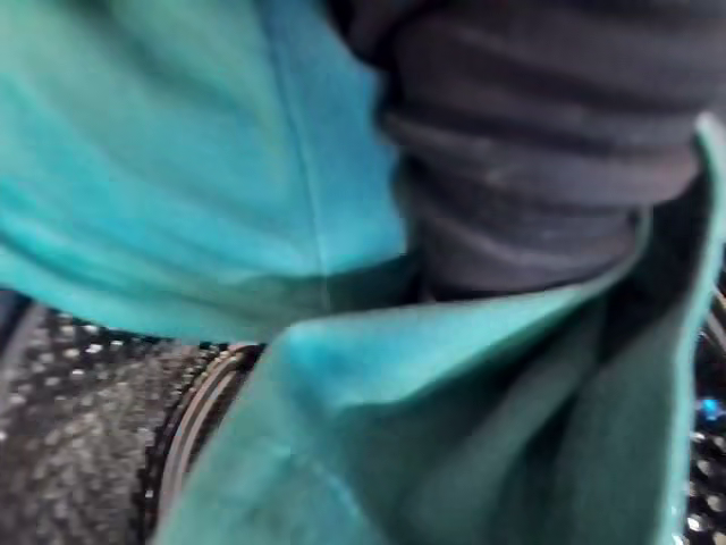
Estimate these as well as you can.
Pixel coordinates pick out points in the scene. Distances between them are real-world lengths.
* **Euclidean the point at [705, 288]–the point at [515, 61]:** 6 cm.
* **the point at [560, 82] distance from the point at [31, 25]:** 15 cm.
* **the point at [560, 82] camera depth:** 8 cm.
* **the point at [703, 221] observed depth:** 6 cm.
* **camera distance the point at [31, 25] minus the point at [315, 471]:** 2 cm.
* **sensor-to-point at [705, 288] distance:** 6 cm.
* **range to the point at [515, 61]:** 8 cm.
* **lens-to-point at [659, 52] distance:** 5 cm.
